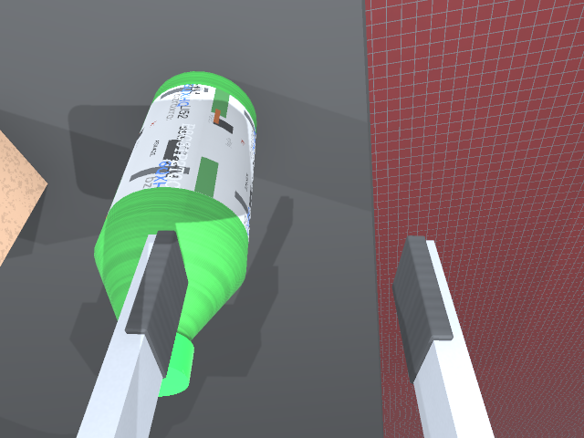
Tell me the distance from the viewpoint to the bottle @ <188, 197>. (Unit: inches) 6.9in
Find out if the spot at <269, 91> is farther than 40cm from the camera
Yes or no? No
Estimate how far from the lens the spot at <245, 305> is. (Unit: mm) 427mm
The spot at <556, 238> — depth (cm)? 156.8cm
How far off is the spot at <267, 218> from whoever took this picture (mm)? 337mm
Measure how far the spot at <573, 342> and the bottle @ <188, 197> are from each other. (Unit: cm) 254.7cm
